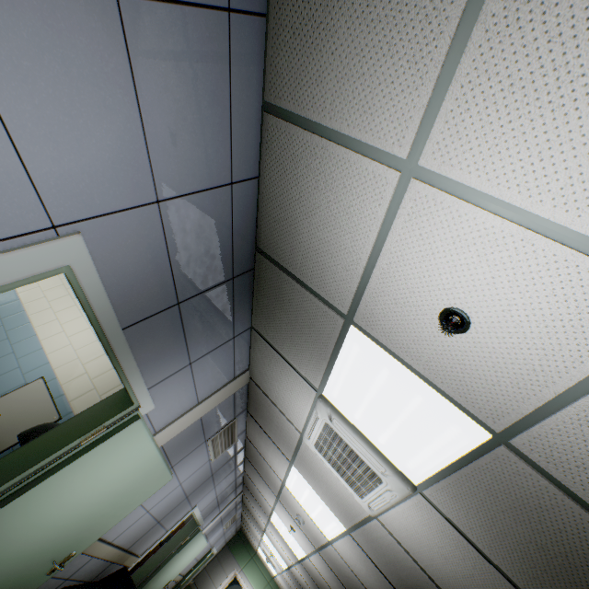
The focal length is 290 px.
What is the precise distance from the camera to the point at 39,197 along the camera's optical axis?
125cm

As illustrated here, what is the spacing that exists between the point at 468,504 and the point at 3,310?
5.29 metres

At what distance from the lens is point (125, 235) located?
1.61 m

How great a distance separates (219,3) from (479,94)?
1172 millimetres

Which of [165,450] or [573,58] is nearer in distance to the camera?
[573,58]

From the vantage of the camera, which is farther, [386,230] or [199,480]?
[199,480]

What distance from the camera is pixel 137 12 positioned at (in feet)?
3.72

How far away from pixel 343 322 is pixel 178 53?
5.50ft

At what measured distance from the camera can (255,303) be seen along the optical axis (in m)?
2.81

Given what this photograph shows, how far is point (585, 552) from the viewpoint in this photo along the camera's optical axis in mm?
1427

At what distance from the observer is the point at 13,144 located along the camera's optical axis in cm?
110

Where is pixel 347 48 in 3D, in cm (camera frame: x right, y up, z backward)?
(22, 104, -124)

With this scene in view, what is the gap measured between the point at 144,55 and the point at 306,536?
6.44 metres

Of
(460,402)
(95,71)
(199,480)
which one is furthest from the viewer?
(199,480)

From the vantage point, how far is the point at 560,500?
141 centimetres

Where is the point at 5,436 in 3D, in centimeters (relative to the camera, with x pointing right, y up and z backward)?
(-270, -133, -276)

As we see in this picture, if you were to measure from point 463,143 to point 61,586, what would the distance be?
19.2ft

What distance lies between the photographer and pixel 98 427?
2340 mm

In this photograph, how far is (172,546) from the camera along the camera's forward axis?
6312 millimetres

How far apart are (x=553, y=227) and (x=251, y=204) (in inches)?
66.7

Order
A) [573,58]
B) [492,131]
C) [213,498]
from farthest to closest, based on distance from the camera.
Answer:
1. [213,498]
2. [492,131]
3. [573,58]

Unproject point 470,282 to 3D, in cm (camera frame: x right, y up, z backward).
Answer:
(77, 5, -128)

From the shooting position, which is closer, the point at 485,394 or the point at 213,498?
the point at 485,394
